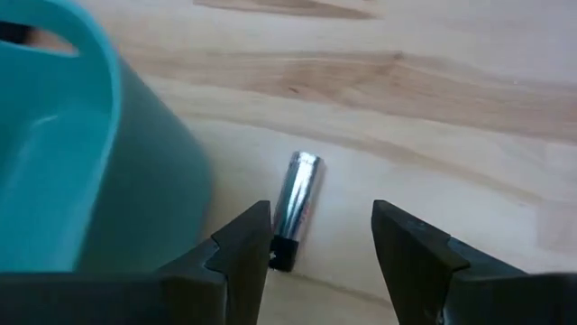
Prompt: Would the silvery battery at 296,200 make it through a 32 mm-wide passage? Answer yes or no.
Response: Yes.

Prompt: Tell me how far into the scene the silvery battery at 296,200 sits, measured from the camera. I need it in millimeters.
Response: Somewhere near 127 mm.

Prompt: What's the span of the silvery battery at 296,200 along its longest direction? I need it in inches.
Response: I make the silvery battery at 296,200 about 2.0 in.

